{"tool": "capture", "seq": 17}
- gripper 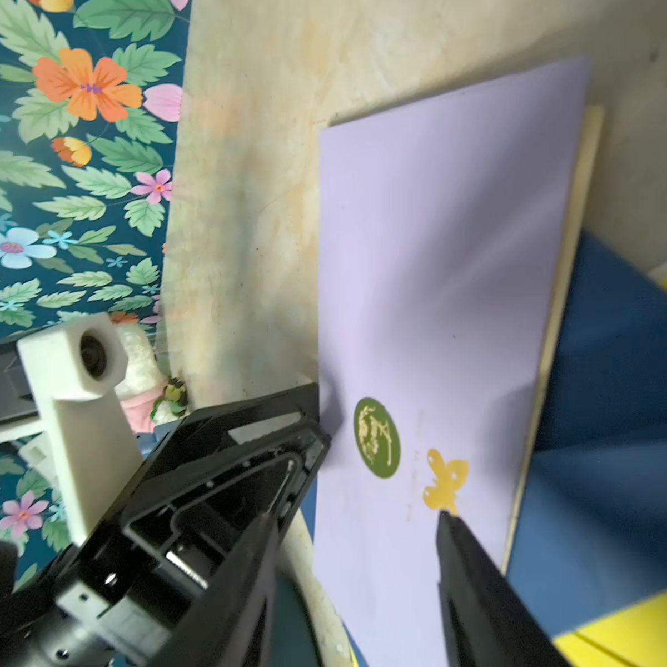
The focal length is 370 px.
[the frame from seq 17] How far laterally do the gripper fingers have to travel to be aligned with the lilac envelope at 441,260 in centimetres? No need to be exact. right 3
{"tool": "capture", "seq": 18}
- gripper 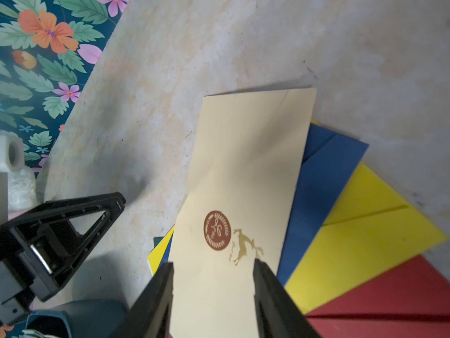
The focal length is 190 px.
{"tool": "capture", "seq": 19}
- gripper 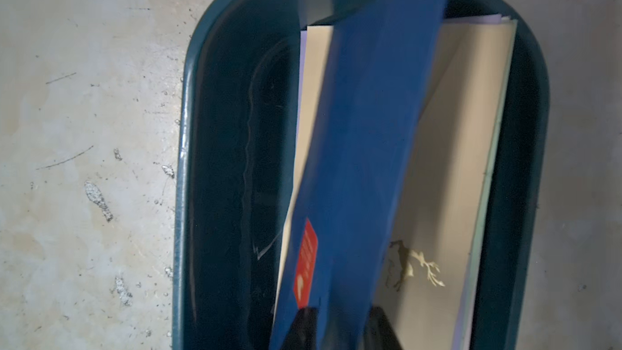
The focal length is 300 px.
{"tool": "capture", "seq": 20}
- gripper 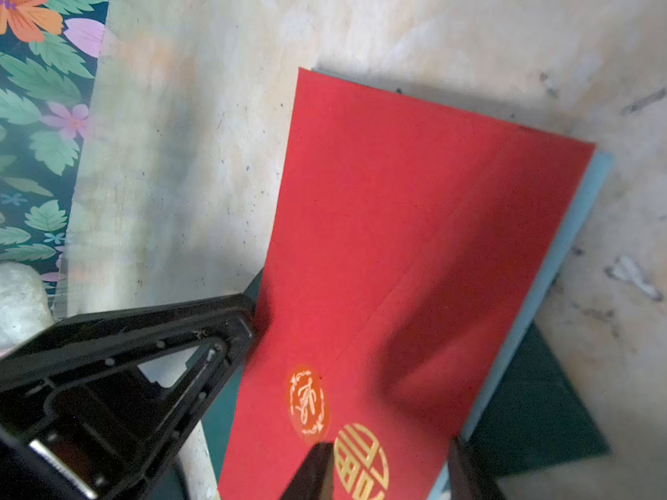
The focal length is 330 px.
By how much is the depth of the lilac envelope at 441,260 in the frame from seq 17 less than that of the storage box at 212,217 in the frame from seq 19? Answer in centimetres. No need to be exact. 4
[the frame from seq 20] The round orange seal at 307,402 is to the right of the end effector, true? No.
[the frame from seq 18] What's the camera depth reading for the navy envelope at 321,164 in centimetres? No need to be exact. 12
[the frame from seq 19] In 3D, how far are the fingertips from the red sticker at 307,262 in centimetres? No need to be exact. 3
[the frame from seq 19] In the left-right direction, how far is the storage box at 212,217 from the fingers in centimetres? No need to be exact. left 6
